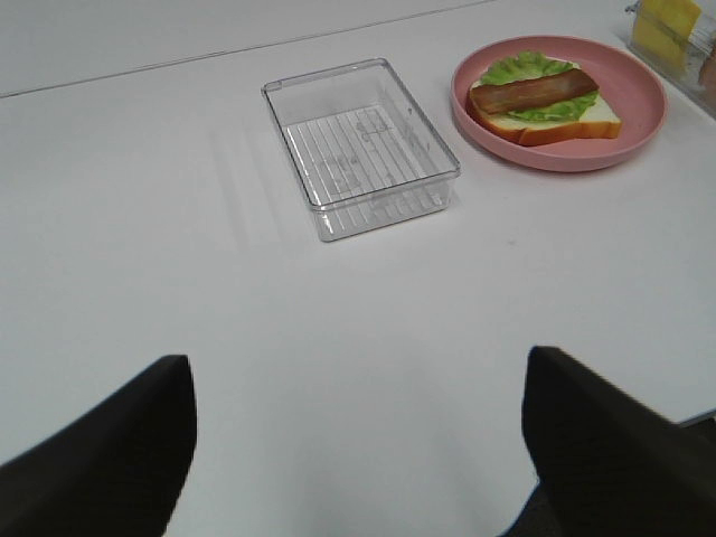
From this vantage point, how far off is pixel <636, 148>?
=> Seen from the camera, pixel <636, 148> lies at a depth of 502 millimeters.
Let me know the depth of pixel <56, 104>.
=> From where the picture was taken, pixel <56, 104> is about 622 millimeters away.
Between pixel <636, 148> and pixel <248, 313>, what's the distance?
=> The actual distance between pixel <636, 148> and pixel <248, 313> is close to 371 millimeters.
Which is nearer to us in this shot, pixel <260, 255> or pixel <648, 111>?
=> Between pixel <260, 255> and pixel <648, 111>, the one closer to the camera is pixel <260, 255>.
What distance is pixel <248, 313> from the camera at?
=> In this image, the depth of pixel <248, 313> is roughly 430 millimeters.
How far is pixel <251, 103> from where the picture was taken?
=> From the viewpoint of this photo, pixel <251, 103> is 614 millimeters away.
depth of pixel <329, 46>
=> From where the picture was taken, pixel <329, 46> is about 690 millimeters away.
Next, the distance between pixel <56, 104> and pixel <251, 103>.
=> Straight-line distance, pixel <56, 104> to pixel <251, 103>: 218 millimeters.
